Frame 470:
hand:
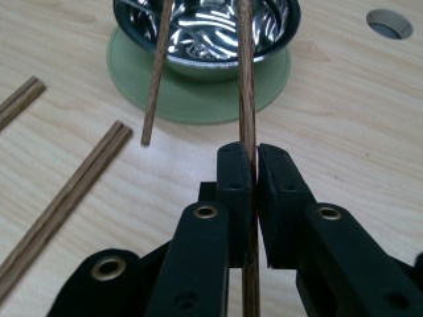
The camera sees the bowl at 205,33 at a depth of 251mm.
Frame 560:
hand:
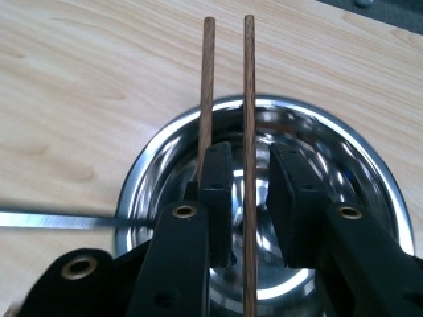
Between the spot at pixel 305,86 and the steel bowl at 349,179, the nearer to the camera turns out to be the steel bowl at 349,179.
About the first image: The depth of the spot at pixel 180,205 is 191mm.
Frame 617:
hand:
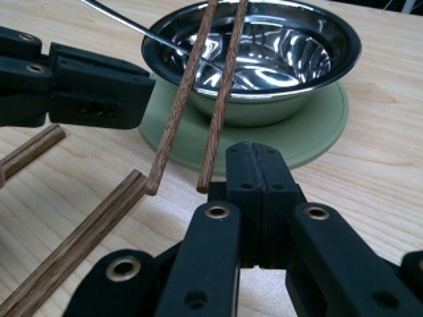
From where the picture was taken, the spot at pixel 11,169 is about 185mm away.
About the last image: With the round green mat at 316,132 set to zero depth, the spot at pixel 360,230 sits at -44mm.
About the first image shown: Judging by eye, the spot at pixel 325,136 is 222mm from the camera.
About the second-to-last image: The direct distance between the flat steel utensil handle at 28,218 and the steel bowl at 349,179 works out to 199mm.
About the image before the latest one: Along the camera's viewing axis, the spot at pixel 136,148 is 209mm out.
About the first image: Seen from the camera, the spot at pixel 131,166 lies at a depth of 203mm.
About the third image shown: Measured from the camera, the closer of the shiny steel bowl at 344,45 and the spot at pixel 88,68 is the spot at pixel 88,68.
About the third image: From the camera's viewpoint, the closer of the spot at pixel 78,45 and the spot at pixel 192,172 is the spot at pixel 192,172.
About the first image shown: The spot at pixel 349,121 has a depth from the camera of 230mm.
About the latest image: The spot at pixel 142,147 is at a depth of 196mm.
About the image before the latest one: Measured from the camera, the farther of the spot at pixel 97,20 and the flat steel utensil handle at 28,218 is the spot at pixel 97,20.
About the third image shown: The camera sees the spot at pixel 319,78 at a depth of 148mm.
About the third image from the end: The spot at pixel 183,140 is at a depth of 215mm.
